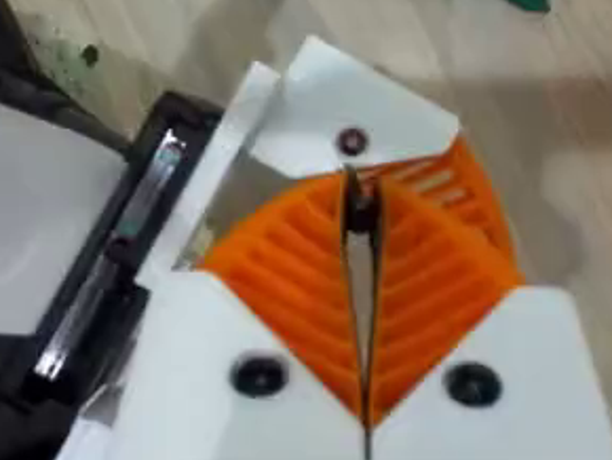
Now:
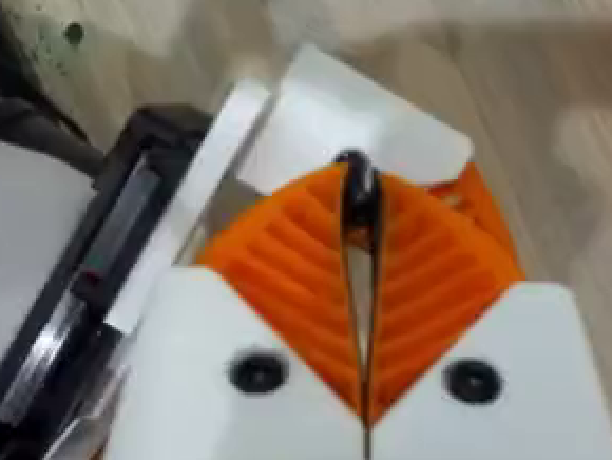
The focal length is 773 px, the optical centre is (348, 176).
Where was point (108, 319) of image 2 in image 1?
[138, 280]
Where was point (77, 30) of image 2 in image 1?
[92, 52]
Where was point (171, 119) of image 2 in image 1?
[192, 101]
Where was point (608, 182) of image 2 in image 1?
[589, 182]
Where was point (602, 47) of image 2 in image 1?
[578, 58]
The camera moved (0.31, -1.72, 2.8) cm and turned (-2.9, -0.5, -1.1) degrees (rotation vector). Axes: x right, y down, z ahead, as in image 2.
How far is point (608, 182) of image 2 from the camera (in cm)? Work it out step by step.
Same point in image 1: (589, 182)
Lens distortion: small
Corrected for the turn = (589, 182) rotated by (2.9, 0.5, 1.1) degrees = (597, 148)
Parallax in y = 148 - 182 = -34 px
Pixels from centre = 148 - 176 = -28 px
Depth = (focal length × move down - pixels from centre × move ahead) / parallax = (773 × (-1.72) - (-28) × 2.8) / (-34) = (-1329.56 - (-78.4)) / (-34) = -1251.16 / (-34) = 36.8 cm
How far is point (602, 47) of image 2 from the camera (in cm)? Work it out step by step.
Same point in image 1: (578, 58)
Lens distortion: small
Corrected for the turn = (578, 58) rotated by (2.9, 0.5, 1.1) degrees = (590, 22)
Parallax in y = 22 - 47 = -25 px
Pixels from centre = 22 - 176 = -154 px
Depth = (focal length × move down - pixels from centre × move ahead) / parallax = (773 × (-1.72) - (-154) × 2.8) / (-25) = (-1329.56 - (-431.2)) / (-25) = -898.36 / (-25) = 35.9 cm
